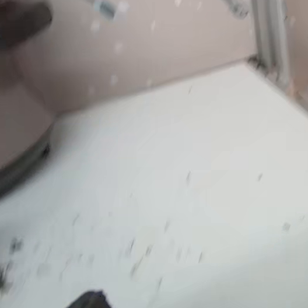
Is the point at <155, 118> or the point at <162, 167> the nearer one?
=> The point at <162, 167>
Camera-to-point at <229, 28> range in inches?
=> 22in
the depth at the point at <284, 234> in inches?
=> 12in
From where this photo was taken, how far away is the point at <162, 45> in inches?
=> 22in
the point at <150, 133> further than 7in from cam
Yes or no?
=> Yes
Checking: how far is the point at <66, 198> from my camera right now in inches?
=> 16in
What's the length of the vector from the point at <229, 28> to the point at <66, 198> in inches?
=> 12in
